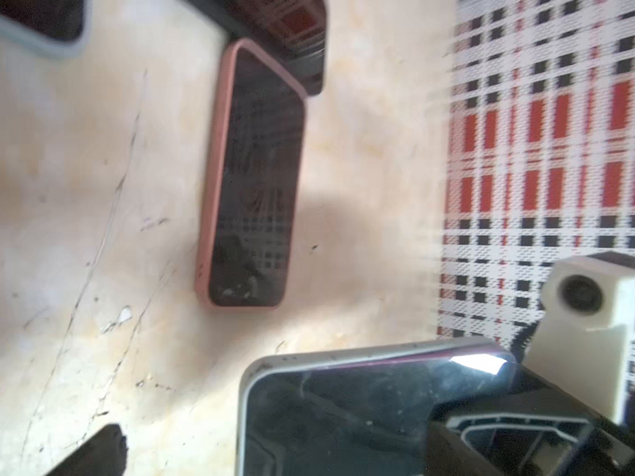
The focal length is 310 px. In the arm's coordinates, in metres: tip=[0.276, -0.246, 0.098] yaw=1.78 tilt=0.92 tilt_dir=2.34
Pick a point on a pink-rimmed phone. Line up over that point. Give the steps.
Pink-rimmed phone: at (256, 148)
Spot straight below the gripper: (136, 374)
Gap right in the picture ~ 0.070 m
Gap up in the picture ~ 0.119 m
Picture right, in the arm's axes = (cos(yaw), sin(yaw)) = (cos(1.78), sin(1.78)) = (-0.208, 0.978)
Picture up, in the arm's axes = (-sin(yaw), cos(yaw)) = (-0.978, -0.208)
Move = gap right * picture right + gap up * picture up = 0.070 * (-0.208, 0.978) + 0.119 * (-0.978, -0.208) = (-0.131, 0.044) m
Target = tip + move = (0.276, -0.246) + (-0.131, 0.044) = (0.145, -0.202) m
Distance to move = sqrt((-0.131)**2 + 0.044**2) = 0.138 m
Lined up before moving (within 0.02 m)? 0.138 >= 0.02, so no
